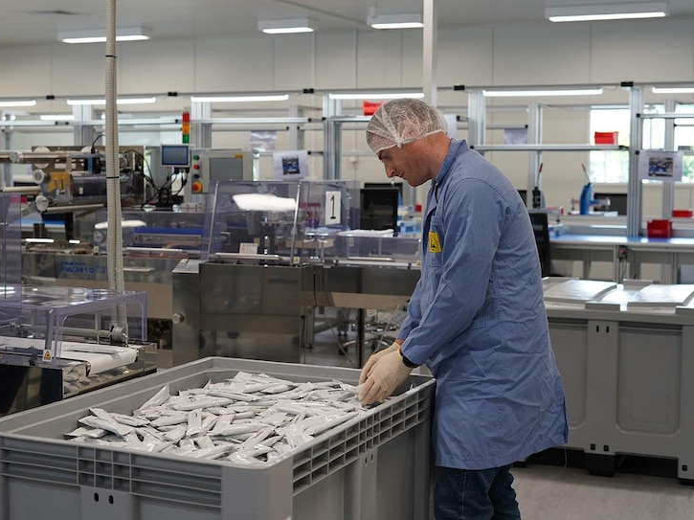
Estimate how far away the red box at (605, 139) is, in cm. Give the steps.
Edge pixels: (593, 138), (618, 138)
Physical span: about 19.3 cm
Span in pixels = 618 - 593 = 25 px
Focal length: about 950 px
Distance = focal length * physical span / span in pixels = 950 * 19.3 / 25 = 733.4 cm
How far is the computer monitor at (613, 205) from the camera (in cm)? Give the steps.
Edge pixels: (594, 199), (627, 199)
Physical span: about 34.9 cm
Span in pixels = 627 - 594 = 33 px
Distance = focal length * physical span / span in pixels = 950 * 34.9 / 33 = 1004.7 cm
